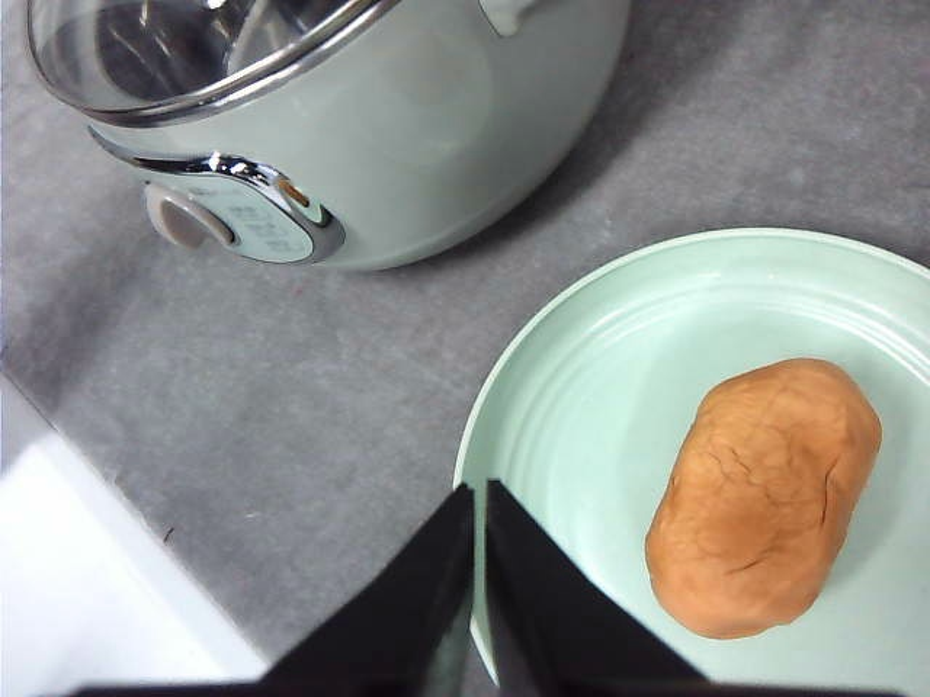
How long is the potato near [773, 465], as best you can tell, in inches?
3.5 in
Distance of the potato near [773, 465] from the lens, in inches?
7.3 in
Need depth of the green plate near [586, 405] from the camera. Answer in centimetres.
26.8 cm
